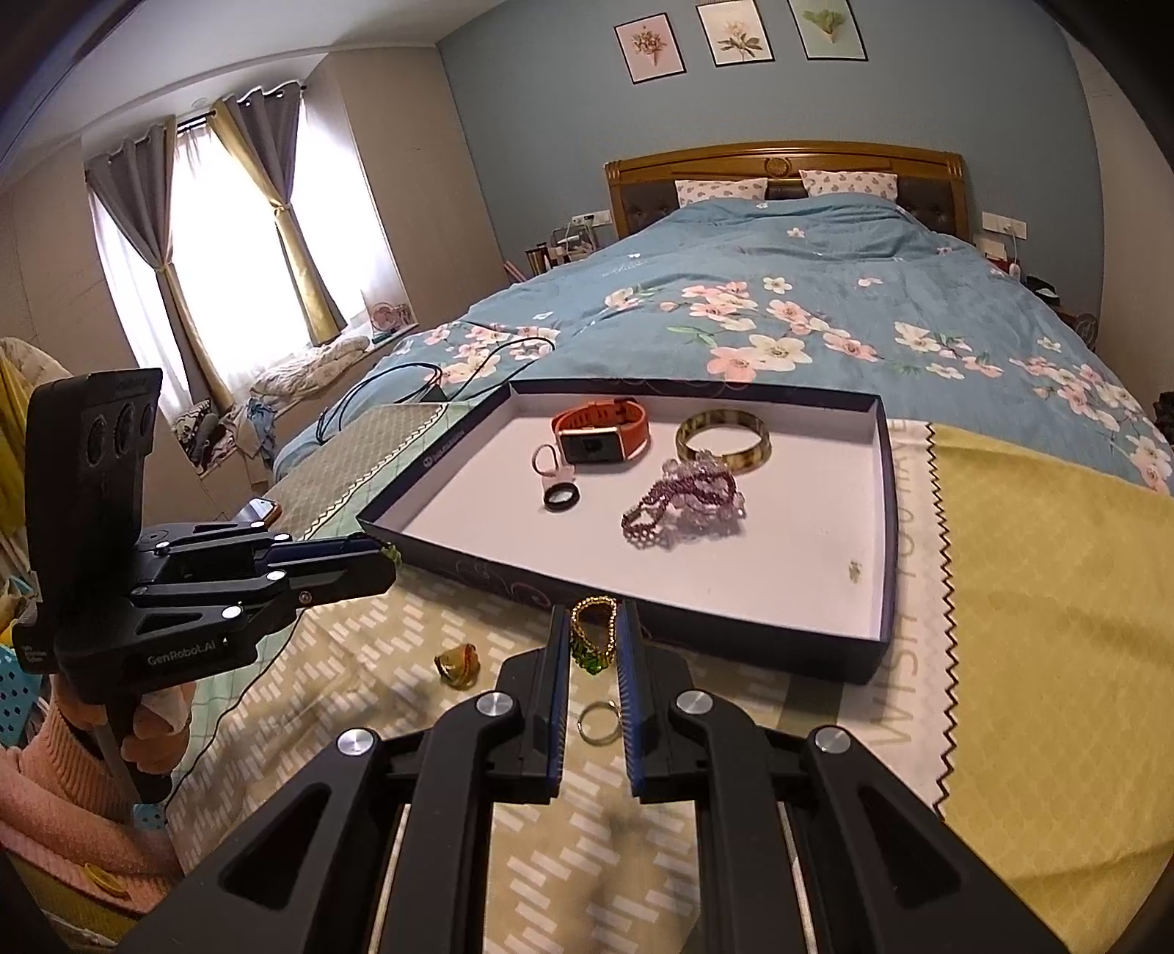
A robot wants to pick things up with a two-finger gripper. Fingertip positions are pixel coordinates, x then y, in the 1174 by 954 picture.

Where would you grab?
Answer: [[406, 671], [512, 659]]

